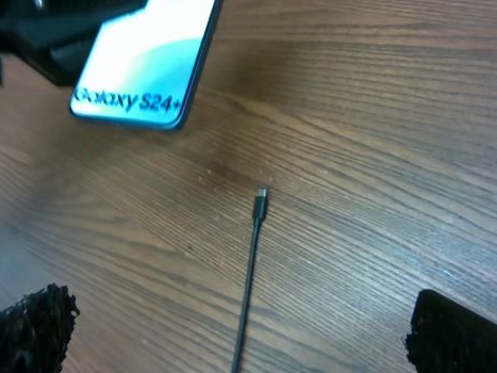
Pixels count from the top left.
1. to point at the phone seen at (x=135, y=90) how must the gripper move in left right and up down
Reply in plain English.
Needs 6.6cm left and 3.5cm up to point at the phone seen at (x=135, y=90).
2. how much further does the gripper need to advance to be level with the phone seen at (x=135, y=90)
Reply in plain English.
That'd be 13.2cm.
